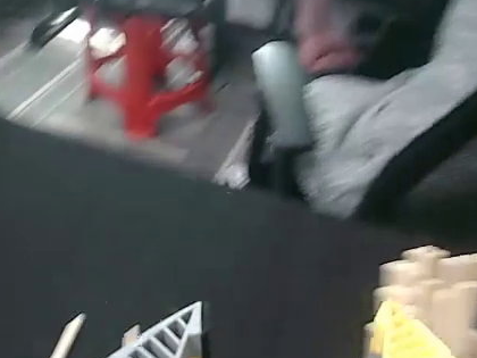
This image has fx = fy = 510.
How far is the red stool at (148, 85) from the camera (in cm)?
145.9
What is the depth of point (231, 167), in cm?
150.7
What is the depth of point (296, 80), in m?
0.725
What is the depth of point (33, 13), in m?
1.983
